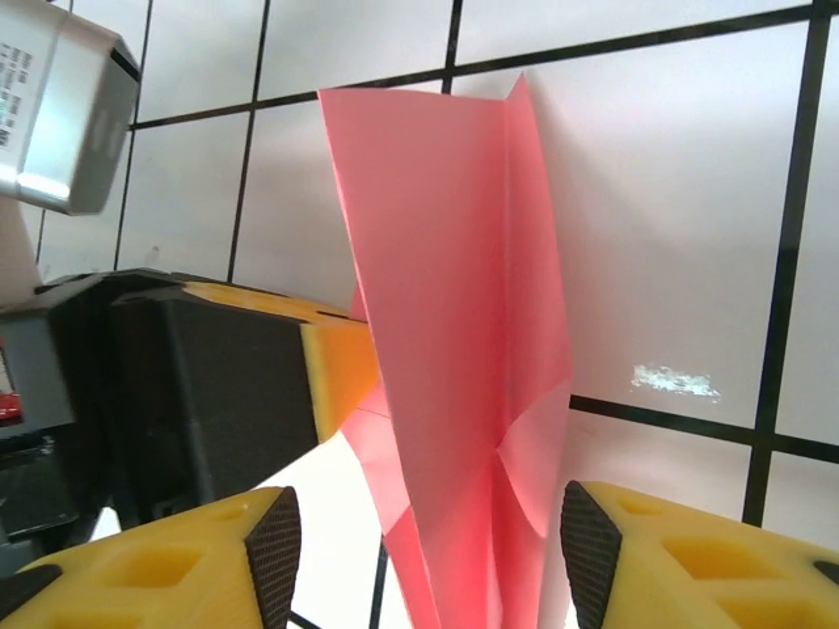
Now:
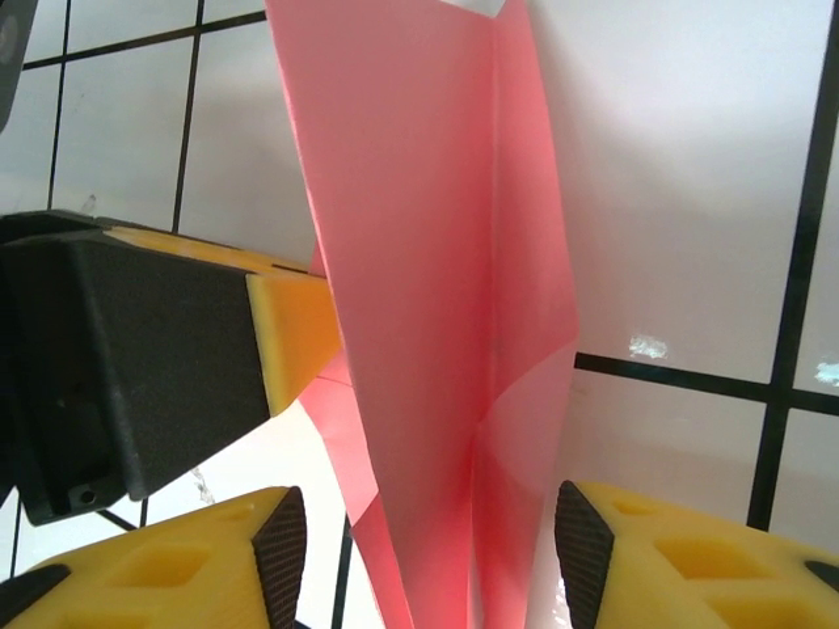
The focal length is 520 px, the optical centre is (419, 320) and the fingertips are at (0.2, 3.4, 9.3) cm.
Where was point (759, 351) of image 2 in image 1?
[744, 399]
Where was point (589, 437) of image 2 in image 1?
[596, 472]
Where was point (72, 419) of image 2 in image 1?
[158, 446]
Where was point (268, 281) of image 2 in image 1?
[318, 328]
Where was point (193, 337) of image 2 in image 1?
[256, 382]
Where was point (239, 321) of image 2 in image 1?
[294, 363]
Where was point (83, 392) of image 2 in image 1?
[166, 424]
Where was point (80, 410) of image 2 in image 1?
[164, 439]
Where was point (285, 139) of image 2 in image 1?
[329, 200]
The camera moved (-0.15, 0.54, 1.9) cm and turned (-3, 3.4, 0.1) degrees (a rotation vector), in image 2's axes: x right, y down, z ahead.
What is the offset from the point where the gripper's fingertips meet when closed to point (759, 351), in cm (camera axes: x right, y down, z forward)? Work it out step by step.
Same point in image 1: (744, 399)
Lens distortion: small
Corrected for the turn = (744, 399) rotated by (3, -3.4, -0.1) degrees = (701, 369)
Disparity in x = 701 - 759 = -58 px
Pixels from centre = 701 - 419 = 282 px
Depth = (focal length × move right - pixels from centre × move ahead) / disparity = (520 × (-0.15) - 282 × 1.9) / (-58) = (-78 - 535.8) / (-58) = -613.8 / (-58) = 10.6 cm
Right of the camera = (x - centre x) × depth / focal length = (759 - 419) × 10.6 / 520 = 6.9 cm
Down from the camera = (y - centre y) × depth / focal length = (351 - 320) × 10.6 / 520 = 0.6 cm
From the fingertips = (right, down, depth) - fingertips = (6.9, 0.6, 10.6) - (0.2, 3.4, 9.3) = (6.7, -2.8, 1.3) cm
Is that point where the fingertips would close? no
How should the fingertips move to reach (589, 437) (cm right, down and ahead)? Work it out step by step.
Same point in image 1: (596, 472)
Lens distortion: small
Corrected for the turn = (596, 472) rotated by (3, -3.4, -0.1) degrees = (560, 440)
Disparity in x = 560 - 589 = -29 px
Pixels from centre = 560 - 419 = 141 px
Depth = (focal length × move right - pixels from centre × move ahead) / disparity = (520 × (-0.15) - 141 × 1.9) / (-29) = (-78 - 267.9) / (-29) = -345.9 / (-29) = 11.9 cm
Right of the camera = (x - centre x) × depth / focal length = (589 - 419) × 11.9 / 520 = 3.9 cm
Down from the camera = (y - centre y) × depth / focal length = (437 - 320) × 11.9 / 520 = 2.7 cm
From the fingertips = (right, down, depth) - fingertips = (3.9, 2.7, 11.9) - (0.2, 3.4, 9.3) = (3.7, -0.7, 2.6) cm
Is that point where the fingertips would close? no
